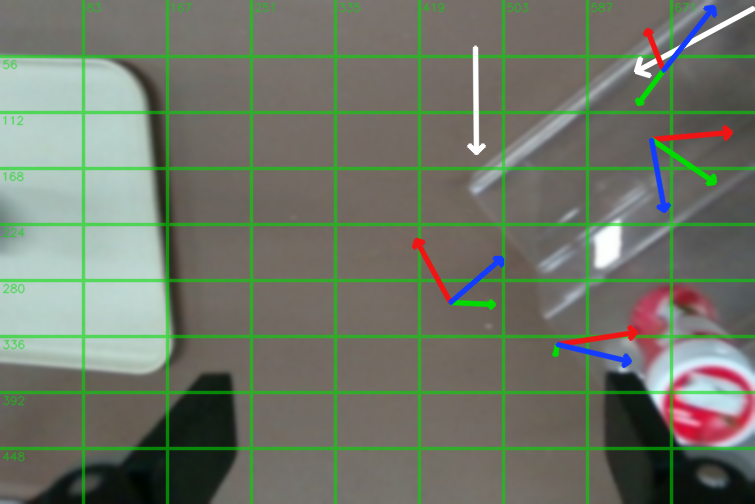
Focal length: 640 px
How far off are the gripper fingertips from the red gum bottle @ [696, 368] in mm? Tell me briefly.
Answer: Around 199 mm, I'd say.
